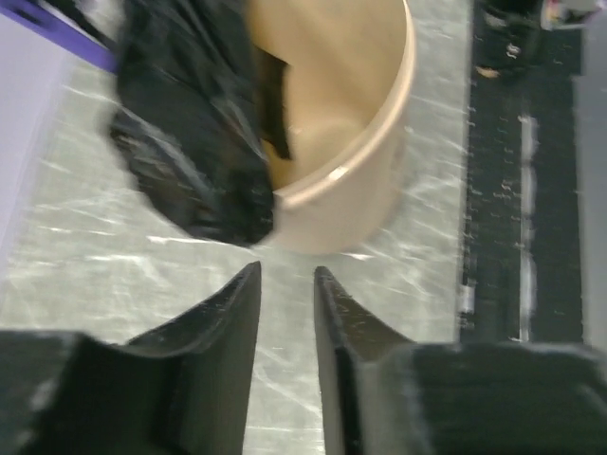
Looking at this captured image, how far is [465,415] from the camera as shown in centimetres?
3.0

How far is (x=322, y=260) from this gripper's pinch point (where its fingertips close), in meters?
0.322

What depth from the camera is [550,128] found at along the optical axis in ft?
1.409

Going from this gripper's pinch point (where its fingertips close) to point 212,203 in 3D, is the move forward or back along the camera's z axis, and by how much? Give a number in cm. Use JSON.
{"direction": "forward", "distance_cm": 7.2}

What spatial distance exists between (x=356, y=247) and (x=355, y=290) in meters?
0.052

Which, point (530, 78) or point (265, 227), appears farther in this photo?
point (530, 78)

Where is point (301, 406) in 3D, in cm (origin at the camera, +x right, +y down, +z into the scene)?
(-0.1, 20.6, 43.2)

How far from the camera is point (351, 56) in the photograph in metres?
0.387

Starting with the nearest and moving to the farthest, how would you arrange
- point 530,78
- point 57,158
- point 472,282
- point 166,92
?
point 166,92, point 472,282, point 530,78, point 57,158

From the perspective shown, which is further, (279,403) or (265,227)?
(279,403)

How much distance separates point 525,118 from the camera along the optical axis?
44.1 cm

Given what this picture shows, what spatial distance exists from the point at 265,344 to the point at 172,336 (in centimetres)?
40.4

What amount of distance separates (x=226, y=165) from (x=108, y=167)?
488mm

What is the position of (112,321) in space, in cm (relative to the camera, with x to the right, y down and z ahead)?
(-27.6, 13.4, 53.5)

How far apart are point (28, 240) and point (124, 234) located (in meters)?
0.200

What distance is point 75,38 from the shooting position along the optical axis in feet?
1.735

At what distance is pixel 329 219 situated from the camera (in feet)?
0.990

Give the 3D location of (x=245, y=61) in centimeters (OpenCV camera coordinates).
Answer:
(-3.7, -10.9, 23.7)

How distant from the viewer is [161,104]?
0.218 m

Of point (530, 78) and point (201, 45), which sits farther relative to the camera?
point (530, 78)

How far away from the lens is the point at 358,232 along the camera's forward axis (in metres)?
0.398

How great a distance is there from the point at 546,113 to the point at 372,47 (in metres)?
0.242

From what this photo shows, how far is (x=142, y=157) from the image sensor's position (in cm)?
23.5

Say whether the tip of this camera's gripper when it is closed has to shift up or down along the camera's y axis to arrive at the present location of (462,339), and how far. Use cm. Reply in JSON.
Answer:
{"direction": "down", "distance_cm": 10.2}

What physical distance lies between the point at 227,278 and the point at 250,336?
15.30 inches

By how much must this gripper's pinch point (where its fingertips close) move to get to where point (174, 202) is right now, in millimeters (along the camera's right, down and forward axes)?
(-79, -36, 97)

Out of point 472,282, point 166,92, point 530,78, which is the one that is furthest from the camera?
point 530,78
